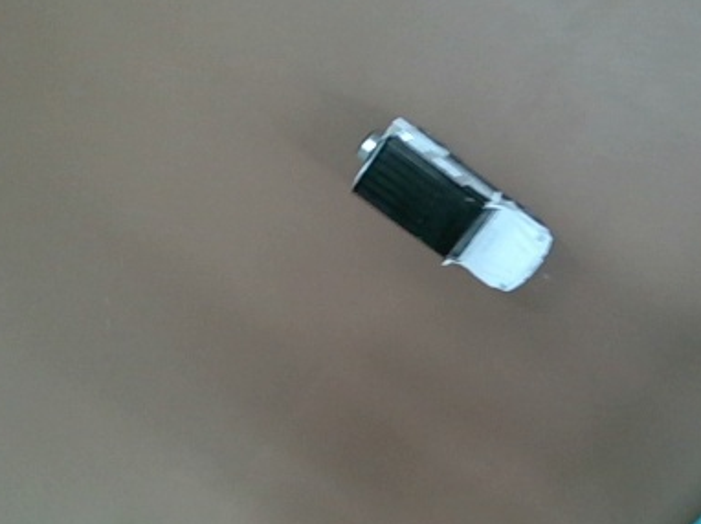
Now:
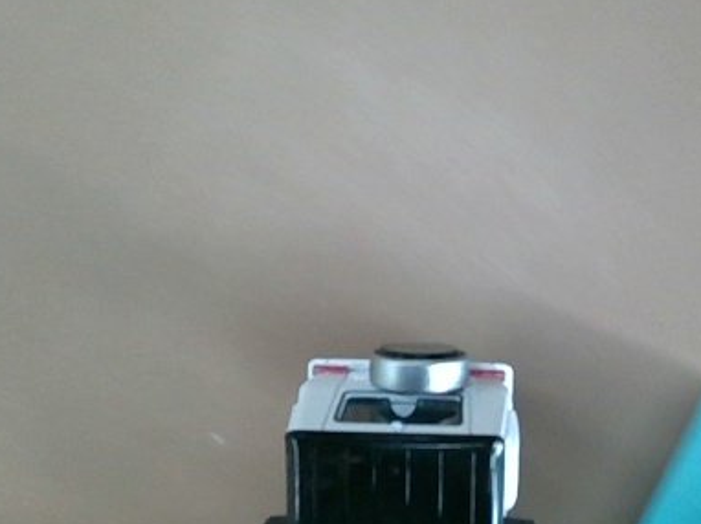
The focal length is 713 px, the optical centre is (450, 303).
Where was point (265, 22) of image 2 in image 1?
out of view
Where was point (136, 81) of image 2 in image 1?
[540, 16]
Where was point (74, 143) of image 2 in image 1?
[487, 56]
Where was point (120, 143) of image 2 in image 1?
[520, 60]
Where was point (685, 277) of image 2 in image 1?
out of view
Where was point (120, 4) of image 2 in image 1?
out of view
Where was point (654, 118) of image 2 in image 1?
out of view
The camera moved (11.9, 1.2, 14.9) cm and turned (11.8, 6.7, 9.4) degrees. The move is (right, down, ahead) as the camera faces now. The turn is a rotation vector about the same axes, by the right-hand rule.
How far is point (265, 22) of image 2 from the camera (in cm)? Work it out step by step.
In image 1: out of view, so can't triangulate
Estimated depth ~ 30.7 cm
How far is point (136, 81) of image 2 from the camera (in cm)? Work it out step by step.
In image 1: (540, 16)
Lens distortion: small
With the camera's turn undone = (540, 16) rotated by (-11.8, -6.7, -9.4) degrees = (420, 173)
Parallax in x = 420 - 136 = 284 px
Pixels from centre = 420 - 450 = -30 px
Depth = (focal length * move right - pixels from centre * move ahead) / parallax = (713 * 11.9 - (-30) * 14.9) / 284 = (8484.7 - (-447)) / 284 = 8931.7 / 284 = 31.4 cm
